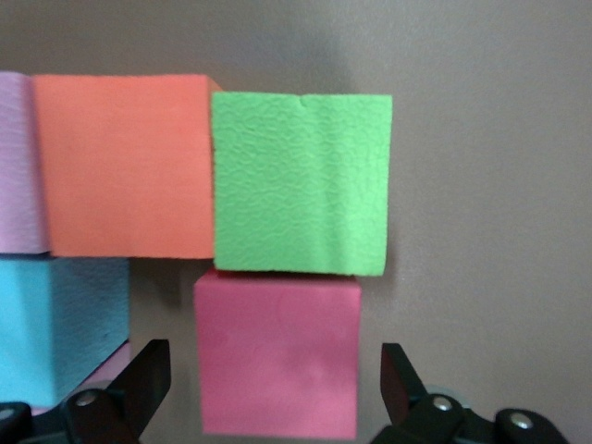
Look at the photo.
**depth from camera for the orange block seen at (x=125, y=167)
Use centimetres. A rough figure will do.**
approximately 12 centimetres

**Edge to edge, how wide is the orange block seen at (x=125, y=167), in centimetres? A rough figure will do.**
approximately 6 centimetres

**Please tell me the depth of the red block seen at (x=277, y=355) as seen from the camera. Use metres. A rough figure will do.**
approximately 0.13 metres

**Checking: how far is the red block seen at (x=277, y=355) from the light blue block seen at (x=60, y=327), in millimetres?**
approximately 84 millimetres

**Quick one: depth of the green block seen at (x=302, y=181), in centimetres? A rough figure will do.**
approximately 12 centimetres

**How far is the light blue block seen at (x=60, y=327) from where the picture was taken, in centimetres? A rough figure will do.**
approximately 14 centimetres

